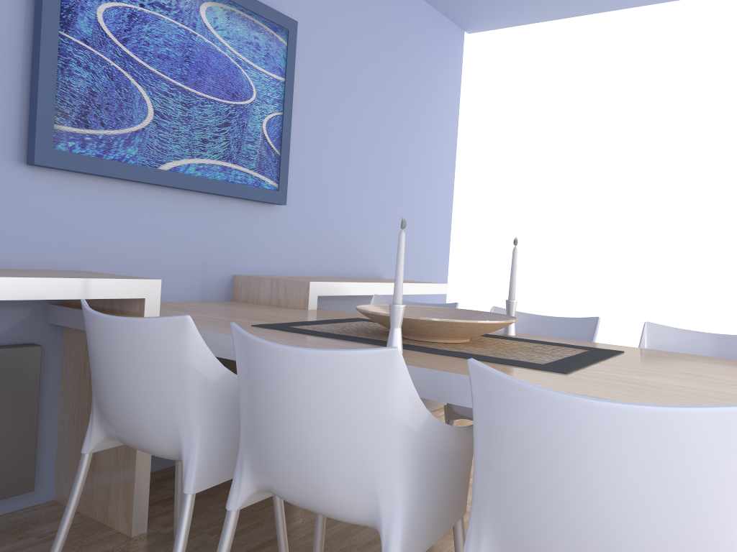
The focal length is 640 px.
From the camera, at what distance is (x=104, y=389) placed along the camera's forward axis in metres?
1.64

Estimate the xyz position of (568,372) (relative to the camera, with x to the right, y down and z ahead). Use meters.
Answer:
(0.46, 0.22, 1.46)

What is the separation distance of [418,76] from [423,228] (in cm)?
101

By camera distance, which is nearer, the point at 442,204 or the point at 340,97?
the point at 340,97

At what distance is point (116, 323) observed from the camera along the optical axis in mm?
1544

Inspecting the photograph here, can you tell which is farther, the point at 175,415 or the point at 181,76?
the point at 181,76

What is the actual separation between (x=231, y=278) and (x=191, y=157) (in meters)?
0.61

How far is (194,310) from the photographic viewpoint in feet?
7.86

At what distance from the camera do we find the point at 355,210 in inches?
148

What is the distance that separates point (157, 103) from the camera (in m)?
2.50

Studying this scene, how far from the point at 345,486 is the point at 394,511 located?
105 millimetres

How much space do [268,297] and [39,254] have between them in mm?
960

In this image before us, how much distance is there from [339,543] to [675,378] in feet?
4.01

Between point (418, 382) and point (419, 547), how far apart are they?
338mm

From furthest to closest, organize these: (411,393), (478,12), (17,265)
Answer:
(478,12) → (17,265) → (411,393)

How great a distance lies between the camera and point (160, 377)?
1.52m

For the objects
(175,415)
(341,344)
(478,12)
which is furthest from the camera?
(478,12)

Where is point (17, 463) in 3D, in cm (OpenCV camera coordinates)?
(-117, 63, 213)

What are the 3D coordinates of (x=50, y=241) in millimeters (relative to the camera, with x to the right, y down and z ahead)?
(-1122, -123, 2253)

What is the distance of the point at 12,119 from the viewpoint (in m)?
2.12

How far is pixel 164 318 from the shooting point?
1493 mm

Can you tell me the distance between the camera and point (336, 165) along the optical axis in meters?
3.58

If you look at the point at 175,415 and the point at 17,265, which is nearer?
the point at 175,415
